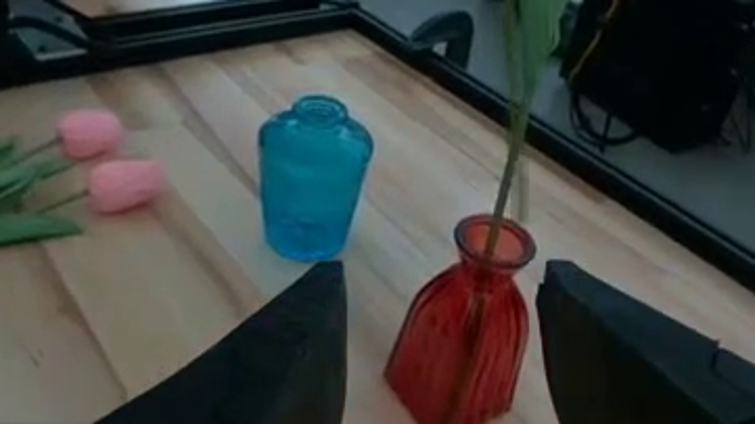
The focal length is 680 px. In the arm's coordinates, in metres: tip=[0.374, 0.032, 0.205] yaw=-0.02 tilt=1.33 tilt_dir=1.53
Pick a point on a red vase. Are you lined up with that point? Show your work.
Red vase: pixel (465, 347)
Where the gripper would land if lowered vertically: below the image
Gap right in the image ≈ 0.043 m
Gap up in the image ≈ 0.131 m
Image right, in the arm's axes = (cos(yaw), sin(yaw)) = (cos(-0.02), sin(-0.02)) = (1.000, -0.020)
Image up, in the arm's axes = (-sin(yaw), cos(yaw)) = (0.020, 1.000)
Move = gap right · image right + gap up · image up = 0.043 · (1.000, -0.020) + 0.131 · (0.020, 1.000) = (0.046, 0.130) m
New position = tip + move = (0.374, 0.032) + (0.046, 0.130) = (0.420, 0.162) m
Distance to move = √(0.046² + 0.130²) = 0.138 m
Lined up (within 0.02 m)? 0.138 ≥ 0.02, so no
